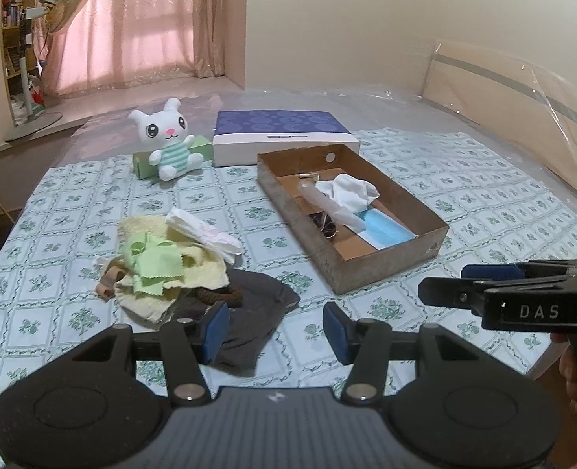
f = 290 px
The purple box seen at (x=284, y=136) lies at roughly 68.1 cm from the camera.
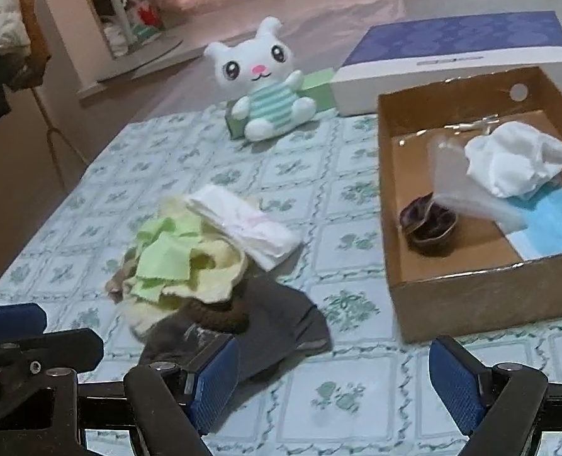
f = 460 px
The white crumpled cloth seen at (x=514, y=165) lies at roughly 41.3 cm from the camera.
